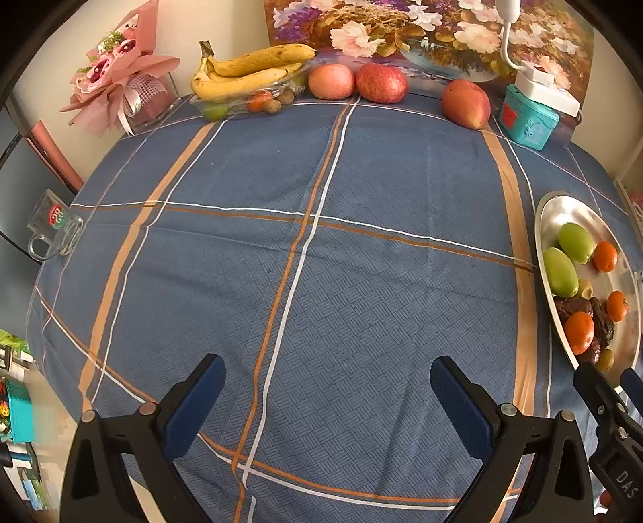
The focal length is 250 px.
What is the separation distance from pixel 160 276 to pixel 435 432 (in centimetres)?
27.8

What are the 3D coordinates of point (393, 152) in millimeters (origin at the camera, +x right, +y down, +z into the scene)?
(76, -147, 243)

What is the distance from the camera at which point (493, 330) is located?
6.39 inches

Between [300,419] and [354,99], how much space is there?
0.416m

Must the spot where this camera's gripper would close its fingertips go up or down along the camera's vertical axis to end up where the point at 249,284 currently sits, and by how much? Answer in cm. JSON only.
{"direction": "up", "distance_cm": 3.3}

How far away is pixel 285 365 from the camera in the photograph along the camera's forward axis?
16.8 cm

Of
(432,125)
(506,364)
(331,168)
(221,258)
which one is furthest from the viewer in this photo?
(432,125)

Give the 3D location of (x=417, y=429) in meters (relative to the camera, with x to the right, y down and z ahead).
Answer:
(0.064, 0.102, 0.142)

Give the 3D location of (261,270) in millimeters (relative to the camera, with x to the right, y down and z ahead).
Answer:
(-53, -10, 201)

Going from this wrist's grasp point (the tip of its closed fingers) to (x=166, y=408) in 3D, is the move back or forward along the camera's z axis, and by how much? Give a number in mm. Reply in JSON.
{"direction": "back", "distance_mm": 69}

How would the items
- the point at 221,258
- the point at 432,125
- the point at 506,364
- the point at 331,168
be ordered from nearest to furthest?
the point at 506,364 < the point at 221,258 < the point at 331,168 < the point at 432,125

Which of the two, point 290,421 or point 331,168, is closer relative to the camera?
point 290,421

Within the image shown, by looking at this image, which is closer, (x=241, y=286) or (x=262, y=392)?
(x=262, y=392)

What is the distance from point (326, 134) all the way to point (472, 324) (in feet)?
0.864

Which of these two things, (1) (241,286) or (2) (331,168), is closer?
(1) (241,286)

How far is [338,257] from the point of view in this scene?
19.9 cm

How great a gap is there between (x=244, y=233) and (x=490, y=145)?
331 mm

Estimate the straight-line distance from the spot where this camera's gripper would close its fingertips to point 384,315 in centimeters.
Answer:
6.5

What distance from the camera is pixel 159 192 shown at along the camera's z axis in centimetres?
26.4

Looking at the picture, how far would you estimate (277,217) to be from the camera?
22.1cm

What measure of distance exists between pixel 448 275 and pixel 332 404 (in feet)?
0.439

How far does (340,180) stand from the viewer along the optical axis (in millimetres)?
233

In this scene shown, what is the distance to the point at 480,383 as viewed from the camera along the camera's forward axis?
0.486 feet

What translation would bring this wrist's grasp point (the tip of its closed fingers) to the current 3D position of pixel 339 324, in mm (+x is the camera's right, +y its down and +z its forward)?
(11, -5, 48)

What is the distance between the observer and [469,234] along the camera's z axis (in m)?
0.197

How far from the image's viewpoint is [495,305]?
0.557 ft

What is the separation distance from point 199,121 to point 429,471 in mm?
568
